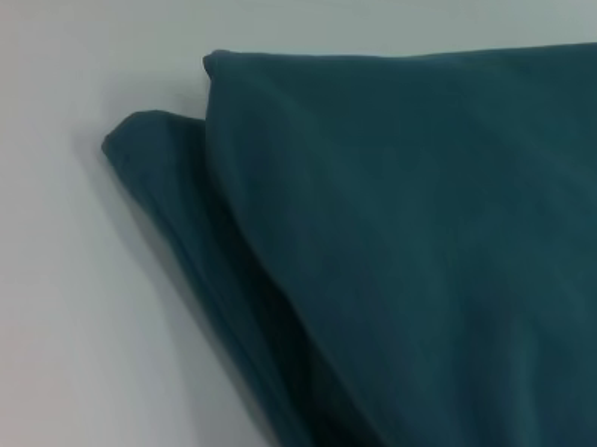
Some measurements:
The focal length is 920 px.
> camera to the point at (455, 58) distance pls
around 13.5 inches
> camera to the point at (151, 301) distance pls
around 9.6 inches
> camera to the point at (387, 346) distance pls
around 8.7 inches
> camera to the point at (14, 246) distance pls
around 9.6 inches
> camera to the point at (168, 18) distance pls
around 13.3 inches
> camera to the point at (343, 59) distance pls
around 12.2 inches
